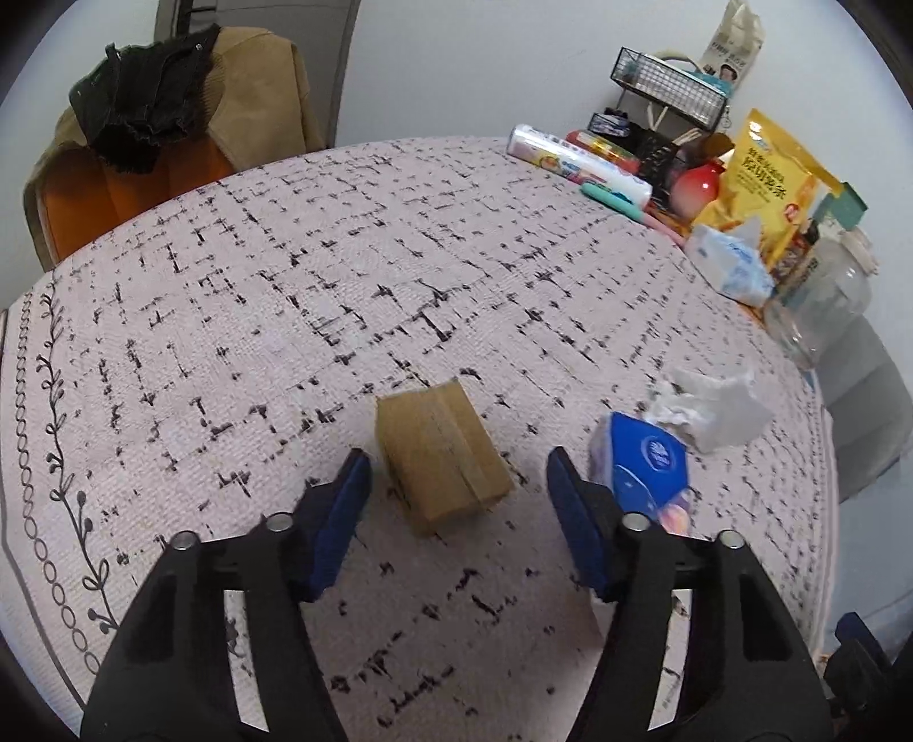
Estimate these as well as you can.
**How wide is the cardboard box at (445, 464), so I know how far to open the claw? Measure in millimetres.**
My estimate is 35 millimetres.

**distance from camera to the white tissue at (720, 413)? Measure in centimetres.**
Estimated at 14.7 centimetres.

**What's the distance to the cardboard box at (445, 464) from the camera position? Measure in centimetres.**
10.8 centimetres, roughly.

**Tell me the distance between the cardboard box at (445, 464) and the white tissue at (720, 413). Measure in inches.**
Around 5.9 inches.

